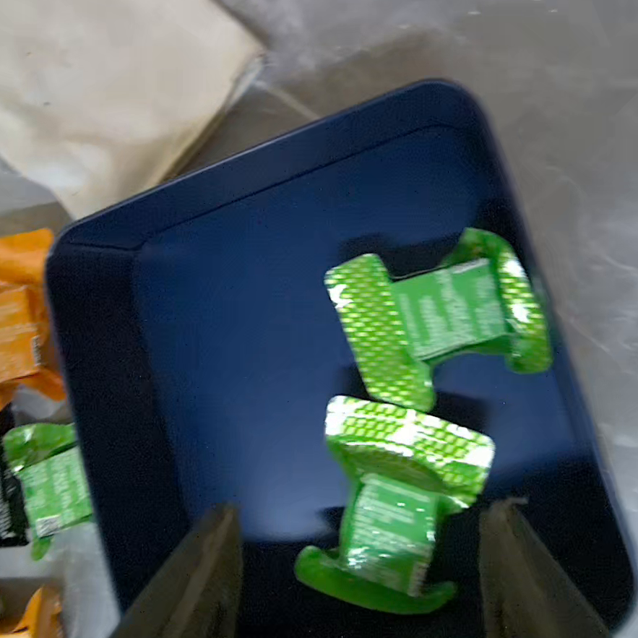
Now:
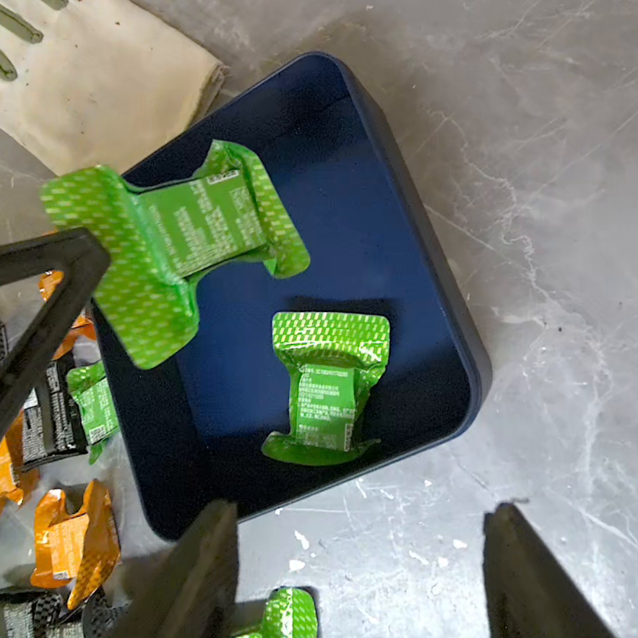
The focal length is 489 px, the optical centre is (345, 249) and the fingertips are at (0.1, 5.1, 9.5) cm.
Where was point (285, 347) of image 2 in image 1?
[344, 441]
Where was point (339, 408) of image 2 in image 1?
[410, 540]
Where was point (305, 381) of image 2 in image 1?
[369, 495]
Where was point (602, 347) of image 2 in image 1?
out of view
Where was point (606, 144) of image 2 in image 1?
out of view
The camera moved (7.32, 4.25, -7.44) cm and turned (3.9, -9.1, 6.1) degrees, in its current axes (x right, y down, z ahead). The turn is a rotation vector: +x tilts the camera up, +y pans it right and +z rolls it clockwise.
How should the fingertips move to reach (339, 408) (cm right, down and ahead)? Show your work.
In image 1: (410, 540)
Lens distortion: small
Without the rotation = (410, 540) rotated by (-3.9, 9.1, -6.1) degrees = (532, 587)
Parallax in x = 532 - 339 = 193 px
Pixels from centre = 532 - 345 = 187 px
Depth = (focal length * move right - pixels from centre * move ahead) / parallax = (489 * 7.32 - 187 * (-7.44)) / 193 = (3579.48 - (-1391.28)) / 193 = 4970.76 / 193 = 25.8 cm
Right of the camera: about -0.3 cm
Down from the camera: about 7.8 cm
From the fingertips = (right, down, depth) - fingertips = (-0.3, 7.8, 25.8) - (0.1, 5.1, 9.5) = (-0.4, 2.7, 16.3) cm
Between the fingers? no
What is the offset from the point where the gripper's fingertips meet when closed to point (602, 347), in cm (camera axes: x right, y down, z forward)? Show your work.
In image 1: out of view, so can't triangulate
Estimated depth: about 24.3 cm
Right of the camera: about 12.7 cm
Down from the camera: about 4.5 cm
From the fingertips = (right, down, depth) - fingertips = (12.7, 4.5, 24.3) - (0.1, 5.1, 9.5) = (12.6, -0.6, 14.8) cm
Between the fingers? no
